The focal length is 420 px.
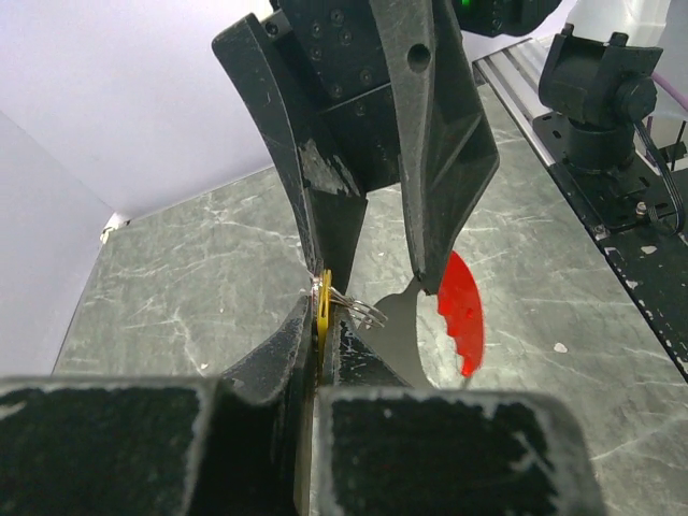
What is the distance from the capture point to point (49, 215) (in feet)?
2.261

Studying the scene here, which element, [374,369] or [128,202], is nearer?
[374,369]

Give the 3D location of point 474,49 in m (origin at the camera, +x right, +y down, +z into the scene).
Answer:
(0.206, -0.330, 0.654)

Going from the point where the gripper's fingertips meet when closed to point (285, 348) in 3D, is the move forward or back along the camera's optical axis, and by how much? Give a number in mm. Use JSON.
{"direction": "back", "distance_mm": 52}

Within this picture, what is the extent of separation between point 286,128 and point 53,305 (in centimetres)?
66.3

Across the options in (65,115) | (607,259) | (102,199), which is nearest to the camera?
(607,259)

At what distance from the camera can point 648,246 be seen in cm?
38.8

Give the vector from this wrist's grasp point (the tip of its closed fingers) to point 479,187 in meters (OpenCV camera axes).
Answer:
(0.056, -0.050, 0.028)

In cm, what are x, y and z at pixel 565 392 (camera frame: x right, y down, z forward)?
(18.4, 10.9, 34.4)

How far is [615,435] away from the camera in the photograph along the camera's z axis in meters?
0.314

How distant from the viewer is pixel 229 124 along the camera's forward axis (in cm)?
69.9

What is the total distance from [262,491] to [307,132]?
0.151 m

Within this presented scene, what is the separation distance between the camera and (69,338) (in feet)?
2.073

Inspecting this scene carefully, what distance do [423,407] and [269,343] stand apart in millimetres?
72

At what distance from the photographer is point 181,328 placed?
556mm

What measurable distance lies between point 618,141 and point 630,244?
10.3cm

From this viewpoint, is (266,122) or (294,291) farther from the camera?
(294,291)

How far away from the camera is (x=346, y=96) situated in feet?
0.610

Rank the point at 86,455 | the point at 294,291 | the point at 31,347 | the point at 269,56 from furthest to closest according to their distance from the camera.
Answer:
the point at 31,347 → the point at 294,291 → the point at 269,56 → the point at 86,455

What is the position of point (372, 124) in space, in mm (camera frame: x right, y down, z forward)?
(14, -63, 193)

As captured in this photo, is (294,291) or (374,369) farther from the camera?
(294,291)

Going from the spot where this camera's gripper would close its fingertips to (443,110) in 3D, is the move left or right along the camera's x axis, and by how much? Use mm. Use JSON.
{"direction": "right", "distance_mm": 39}

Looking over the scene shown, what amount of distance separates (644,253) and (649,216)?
0.040m

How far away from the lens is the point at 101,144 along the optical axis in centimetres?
70.8

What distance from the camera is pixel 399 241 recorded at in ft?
1.659

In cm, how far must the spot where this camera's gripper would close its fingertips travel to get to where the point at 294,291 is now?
37.7

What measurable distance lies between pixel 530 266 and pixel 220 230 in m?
0.445
